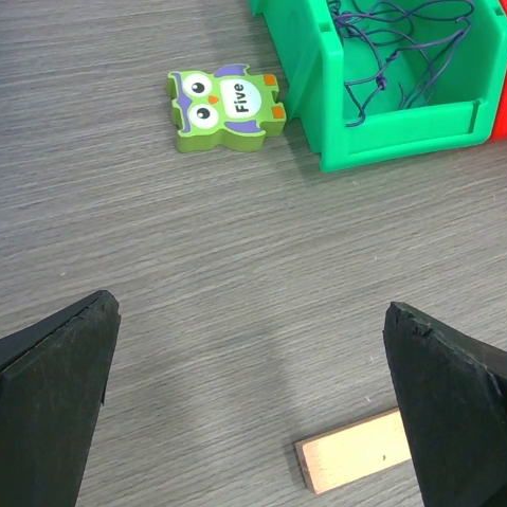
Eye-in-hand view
Does the green owl block at (227, 106) surpass 100 millimetres in width? No.
From the camera's point of view, is the wooden block at (360, 449) or the green owl block at (227, 106) farther away? The green owl block.
